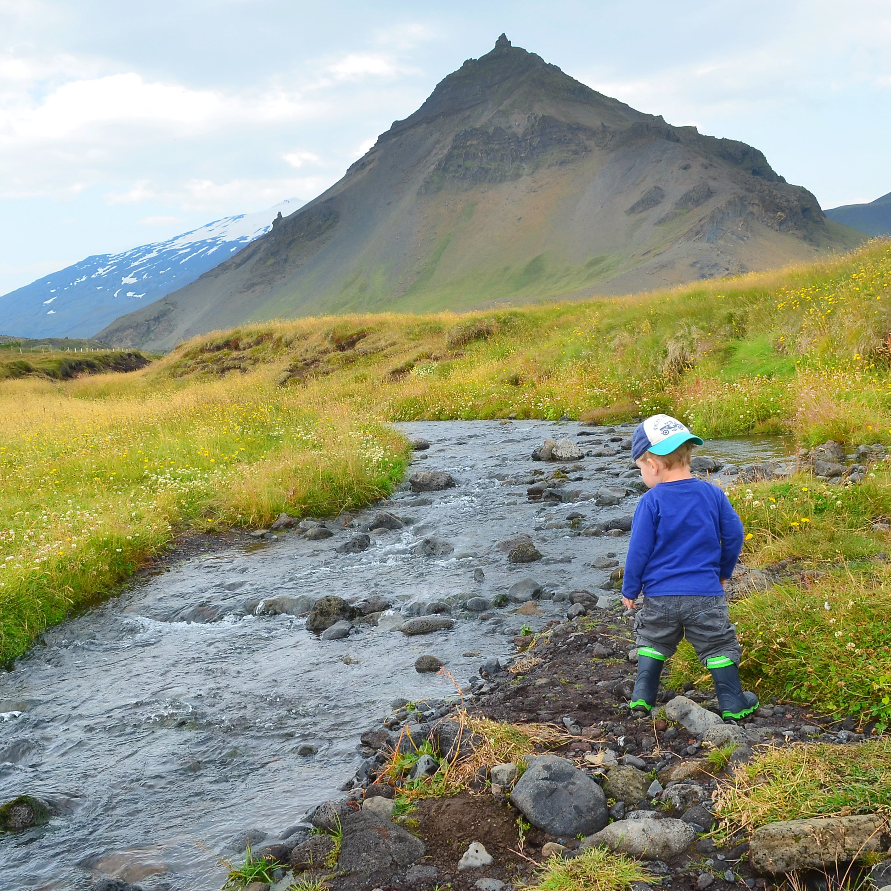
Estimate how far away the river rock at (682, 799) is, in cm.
467.2
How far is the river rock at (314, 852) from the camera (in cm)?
482.0
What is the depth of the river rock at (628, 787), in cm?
486.7
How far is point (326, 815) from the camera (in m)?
5.14
